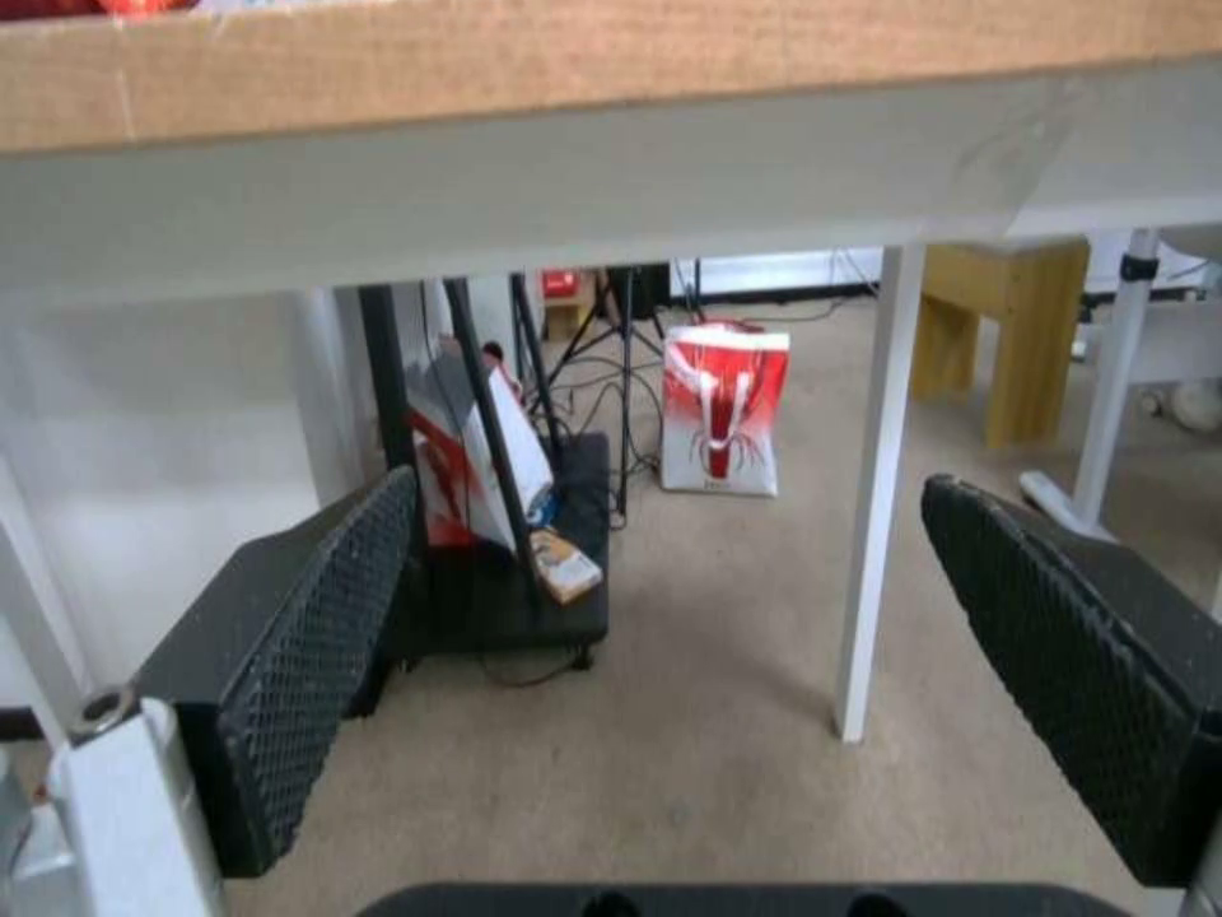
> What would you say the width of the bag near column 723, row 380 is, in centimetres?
Around 26.3 centimetres, I'd say.
